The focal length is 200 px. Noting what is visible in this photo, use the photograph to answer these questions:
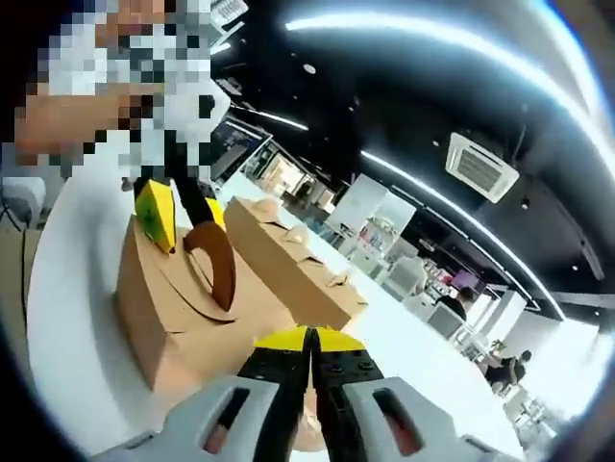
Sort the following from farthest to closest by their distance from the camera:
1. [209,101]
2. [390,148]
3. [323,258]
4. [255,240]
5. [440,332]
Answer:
[390,148], [440,332], [323,258], [255,240], [209,101]

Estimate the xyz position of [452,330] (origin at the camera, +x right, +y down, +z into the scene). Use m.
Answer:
(1.521, 1.061, 1.601)

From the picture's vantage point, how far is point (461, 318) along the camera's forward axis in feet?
5.28

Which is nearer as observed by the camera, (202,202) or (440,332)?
(202,202)

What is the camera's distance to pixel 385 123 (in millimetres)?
2679

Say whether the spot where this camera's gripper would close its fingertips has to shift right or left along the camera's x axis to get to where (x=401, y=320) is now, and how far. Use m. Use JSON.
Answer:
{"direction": "right", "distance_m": 0.317}

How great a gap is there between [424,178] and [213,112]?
389.9 centimetres

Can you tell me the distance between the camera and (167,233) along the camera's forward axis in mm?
103

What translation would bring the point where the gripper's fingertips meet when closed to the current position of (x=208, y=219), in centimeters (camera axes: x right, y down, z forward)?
(-9.8, -6.6, 2.8)

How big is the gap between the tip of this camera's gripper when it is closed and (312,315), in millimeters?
100

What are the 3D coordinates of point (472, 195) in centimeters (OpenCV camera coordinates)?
(258.9, -58.2, 245.7)

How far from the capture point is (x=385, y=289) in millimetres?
2557

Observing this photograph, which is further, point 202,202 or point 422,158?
point 422,158

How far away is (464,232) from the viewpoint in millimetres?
3801

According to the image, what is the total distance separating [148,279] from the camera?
0.07 m

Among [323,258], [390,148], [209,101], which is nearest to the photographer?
[209,101]

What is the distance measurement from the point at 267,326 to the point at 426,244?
5.60 meters

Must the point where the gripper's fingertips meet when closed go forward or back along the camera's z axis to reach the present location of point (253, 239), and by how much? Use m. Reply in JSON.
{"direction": "forward", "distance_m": 0.169}

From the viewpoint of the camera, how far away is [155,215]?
10.2 centimetres

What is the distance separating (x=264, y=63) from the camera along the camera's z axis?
2.77 meters

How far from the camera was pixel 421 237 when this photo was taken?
191.30 inches

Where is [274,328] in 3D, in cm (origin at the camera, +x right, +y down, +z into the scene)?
(-2.4, 6.4, 12.2)

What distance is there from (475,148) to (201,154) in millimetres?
2419

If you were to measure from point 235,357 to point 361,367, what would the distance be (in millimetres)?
61

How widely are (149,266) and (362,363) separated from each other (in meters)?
0.11

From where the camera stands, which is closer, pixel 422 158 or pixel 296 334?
pixel 296 334

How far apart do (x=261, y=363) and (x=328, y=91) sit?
3659 mm
